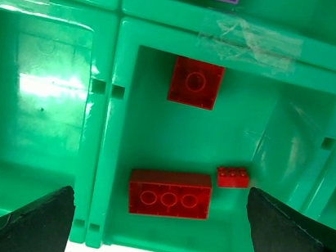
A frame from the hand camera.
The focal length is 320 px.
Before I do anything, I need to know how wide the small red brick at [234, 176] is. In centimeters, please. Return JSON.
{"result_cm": 1.6}
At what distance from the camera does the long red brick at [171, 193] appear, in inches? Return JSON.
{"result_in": 9.9}
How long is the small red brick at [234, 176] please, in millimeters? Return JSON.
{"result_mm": 26}
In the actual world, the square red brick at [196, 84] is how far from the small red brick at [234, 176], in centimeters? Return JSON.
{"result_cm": 8.2}
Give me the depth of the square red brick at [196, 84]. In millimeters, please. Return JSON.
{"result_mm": 211}
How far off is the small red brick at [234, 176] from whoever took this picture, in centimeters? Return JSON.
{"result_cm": 25.2}
